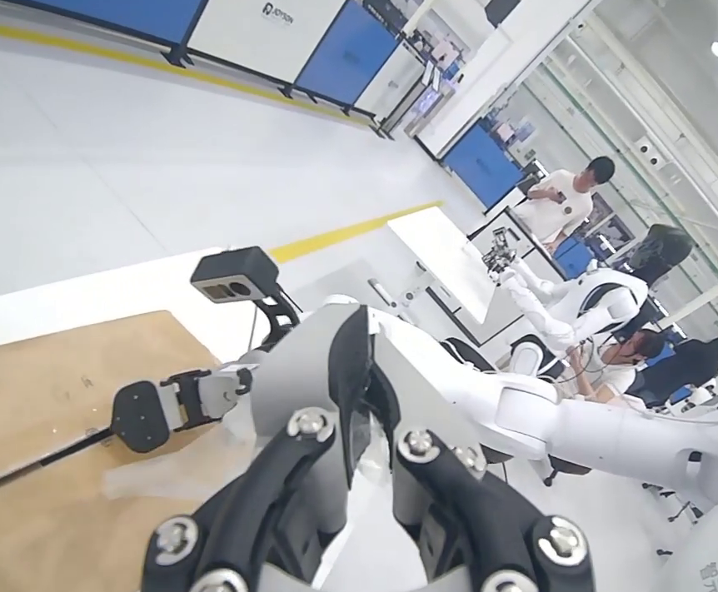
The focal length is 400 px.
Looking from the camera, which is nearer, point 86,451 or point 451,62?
point 86,451

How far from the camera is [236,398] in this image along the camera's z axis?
32.6 centimetres

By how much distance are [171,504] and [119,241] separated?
146.9cm

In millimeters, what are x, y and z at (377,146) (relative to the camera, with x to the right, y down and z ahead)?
(235, -1844, 5108)

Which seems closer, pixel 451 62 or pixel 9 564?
pixel 9 564

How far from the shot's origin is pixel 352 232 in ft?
10.068

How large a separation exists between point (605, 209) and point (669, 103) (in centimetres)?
158.8

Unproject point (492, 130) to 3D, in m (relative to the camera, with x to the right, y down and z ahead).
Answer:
(2.116, -2.628, 6.498)

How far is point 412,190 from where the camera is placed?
16.023 ft

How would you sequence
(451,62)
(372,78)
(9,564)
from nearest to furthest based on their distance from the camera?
(9,564) → (372,78) → (451,62)

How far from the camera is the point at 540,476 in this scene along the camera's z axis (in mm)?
2613

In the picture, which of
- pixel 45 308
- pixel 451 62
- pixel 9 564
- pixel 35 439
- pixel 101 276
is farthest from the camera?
pixel 451 62

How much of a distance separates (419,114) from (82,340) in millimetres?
6542

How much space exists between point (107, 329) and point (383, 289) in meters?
2.427

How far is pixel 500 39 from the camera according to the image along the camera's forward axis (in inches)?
205.66

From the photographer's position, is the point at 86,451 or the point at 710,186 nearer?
the point at 86,451

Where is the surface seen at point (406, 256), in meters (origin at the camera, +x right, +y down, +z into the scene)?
(0.427, -0.351, 3.557)

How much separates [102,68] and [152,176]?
32.77 inches

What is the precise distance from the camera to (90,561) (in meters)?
0.269

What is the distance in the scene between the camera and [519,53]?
515.8 centimetres

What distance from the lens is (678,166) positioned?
219.29 inches

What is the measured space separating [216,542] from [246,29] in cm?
380.0

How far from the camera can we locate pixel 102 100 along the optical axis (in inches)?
80.35
